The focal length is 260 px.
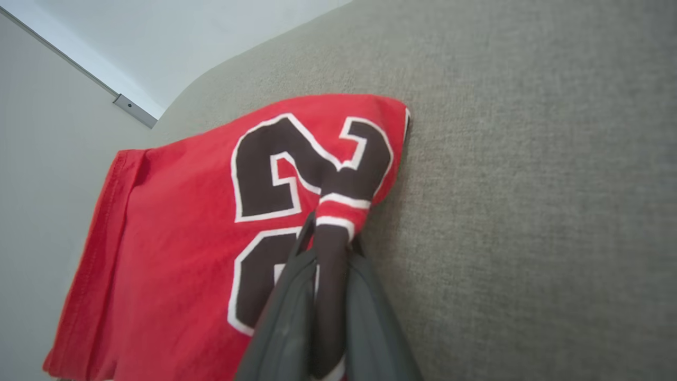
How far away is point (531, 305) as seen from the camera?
65 mm

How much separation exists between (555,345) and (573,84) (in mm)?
80

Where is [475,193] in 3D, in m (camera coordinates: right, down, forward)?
(0.045, 0.002, 0.084)

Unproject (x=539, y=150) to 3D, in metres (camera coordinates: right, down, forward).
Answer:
(0.063, -0.012, 0.079)

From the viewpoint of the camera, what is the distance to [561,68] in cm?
8.7

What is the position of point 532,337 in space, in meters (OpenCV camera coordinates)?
(0.048, 0.037, 0.062)

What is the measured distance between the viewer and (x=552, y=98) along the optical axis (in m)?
0.09

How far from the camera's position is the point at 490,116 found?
0.09 metres

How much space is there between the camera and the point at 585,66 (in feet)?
0.27

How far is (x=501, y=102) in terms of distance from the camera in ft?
0.31

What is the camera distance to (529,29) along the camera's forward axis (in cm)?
10.1

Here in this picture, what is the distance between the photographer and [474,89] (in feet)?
0.34

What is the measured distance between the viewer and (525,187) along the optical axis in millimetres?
76

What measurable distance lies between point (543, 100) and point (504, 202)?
0.04 meters
